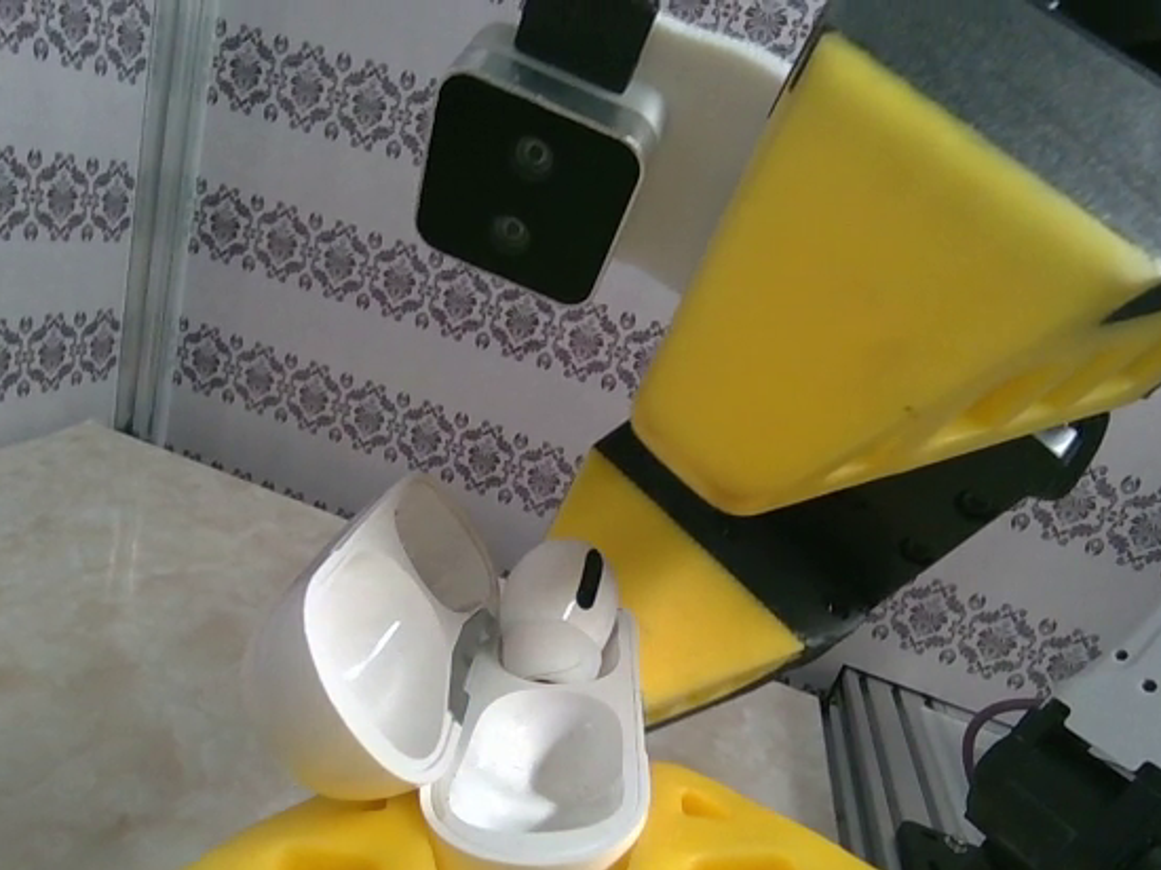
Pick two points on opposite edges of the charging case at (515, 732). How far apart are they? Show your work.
Actual size ≈ 3.7 cm
Edges: (295, 583), (643, 819)
Size in the image = √((643 − 295)² + (819 − 583)²) = 420 px
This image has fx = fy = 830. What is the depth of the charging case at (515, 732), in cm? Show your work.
Depth = focal length × actual size ÷ size in the image = 830 × 3.7 ÷ 420 = 7.3 cm
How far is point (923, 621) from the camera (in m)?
0.717
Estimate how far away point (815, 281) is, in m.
0.073
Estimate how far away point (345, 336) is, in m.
0.777
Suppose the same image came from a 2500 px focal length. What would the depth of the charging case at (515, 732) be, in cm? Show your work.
Depth = focal length × actual size ÷ size in the image = 2500 × 3.7 ÷ 420 = 22.0 cm
